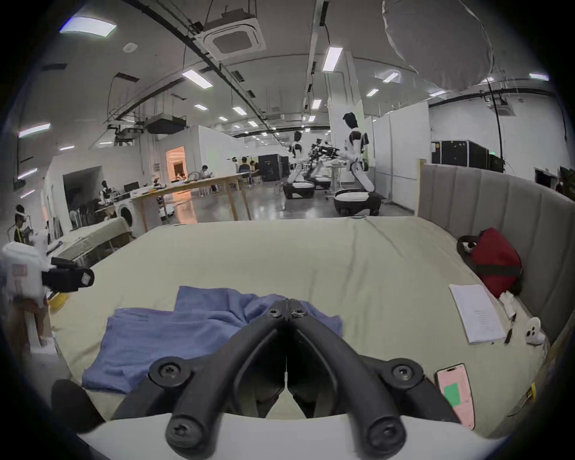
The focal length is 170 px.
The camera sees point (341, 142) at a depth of 499.1 centimeters.
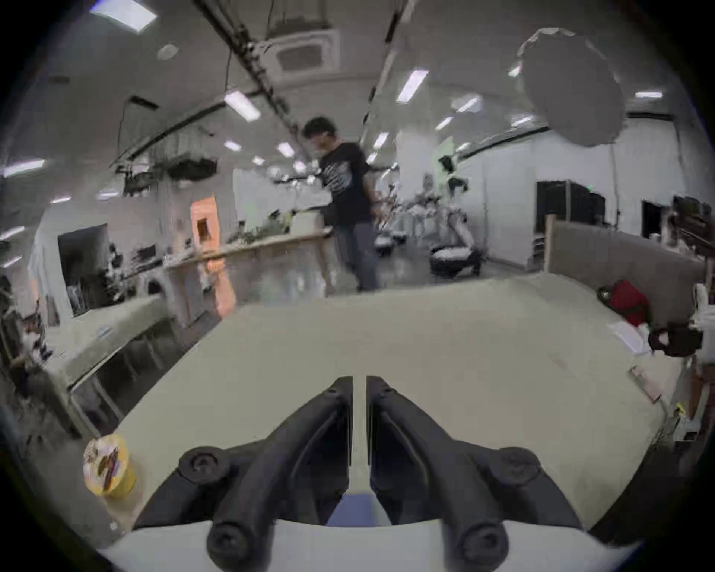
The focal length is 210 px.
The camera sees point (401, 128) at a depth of 477.6 centimeters.
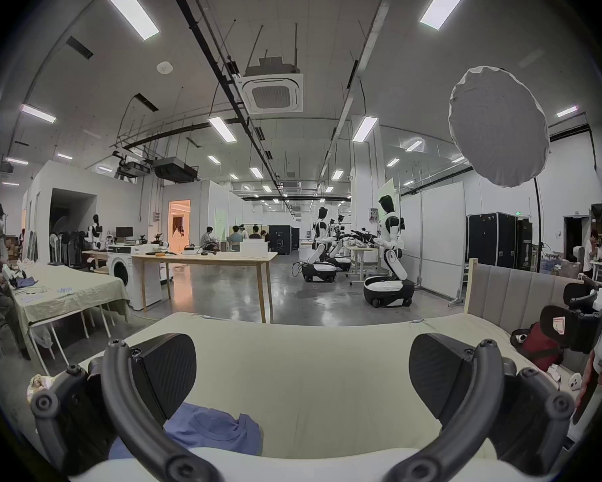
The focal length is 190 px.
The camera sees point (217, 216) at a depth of 699.6 centimeters.
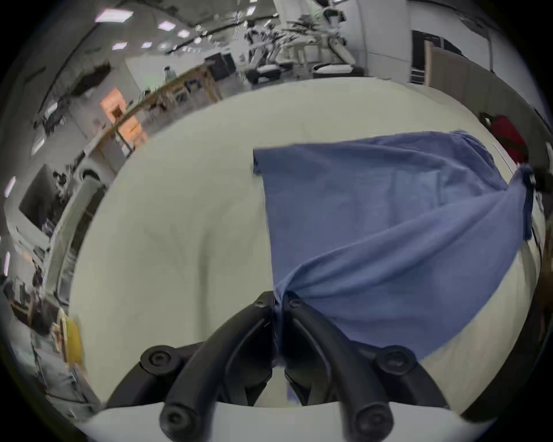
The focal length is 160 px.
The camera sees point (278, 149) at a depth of 25.4 centimeters.
